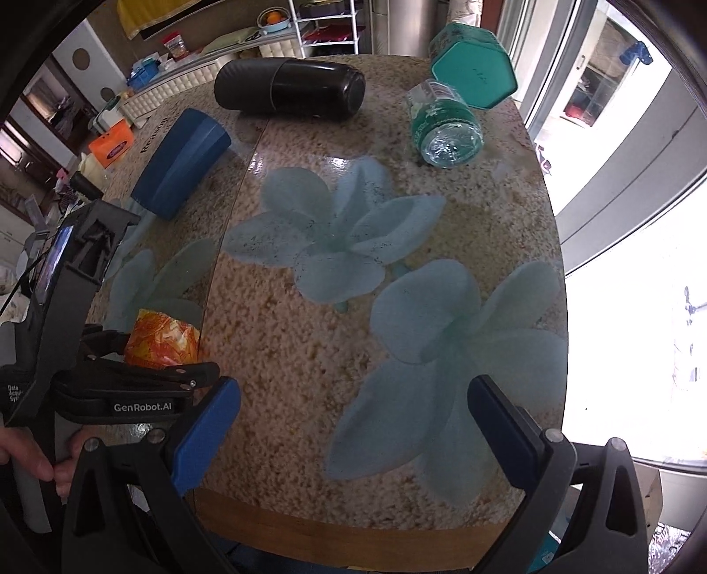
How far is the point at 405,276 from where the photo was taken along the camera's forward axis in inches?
8.23

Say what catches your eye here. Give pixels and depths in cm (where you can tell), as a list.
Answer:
- teal hexagonal box (475,75)
- blue cup (181,164): 20.8 cm
- green bottle (444,126): 17.7 cm
- black flask (290,91): 21.4 cm

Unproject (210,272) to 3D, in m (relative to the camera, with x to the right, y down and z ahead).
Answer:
(-0.134, -0.025, 0.224)

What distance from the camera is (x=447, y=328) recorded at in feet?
0.65

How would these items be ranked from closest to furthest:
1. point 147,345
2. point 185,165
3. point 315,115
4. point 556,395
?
point 147,345 < point 556,395 < point 185,165 < point 315,115

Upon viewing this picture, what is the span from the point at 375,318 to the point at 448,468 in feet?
0.43

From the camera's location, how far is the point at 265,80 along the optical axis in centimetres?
20.7

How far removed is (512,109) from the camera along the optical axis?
0.25 m

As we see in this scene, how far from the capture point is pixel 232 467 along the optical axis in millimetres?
180

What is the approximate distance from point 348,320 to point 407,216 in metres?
0.10

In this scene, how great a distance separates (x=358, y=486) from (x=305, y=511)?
5.1 cm

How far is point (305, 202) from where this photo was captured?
0.764 ft

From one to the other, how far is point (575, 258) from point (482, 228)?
538mm

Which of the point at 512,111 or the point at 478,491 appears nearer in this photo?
the point at 478,491

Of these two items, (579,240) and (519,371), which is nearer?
(519,371)

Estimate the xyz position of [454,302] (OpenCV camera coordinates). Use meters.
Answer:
(0.077, 0.002, 0.201)

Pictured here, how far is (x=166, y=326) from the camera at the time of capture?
0.520 ft

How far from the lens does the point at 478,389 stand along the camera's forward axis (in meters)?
0.10
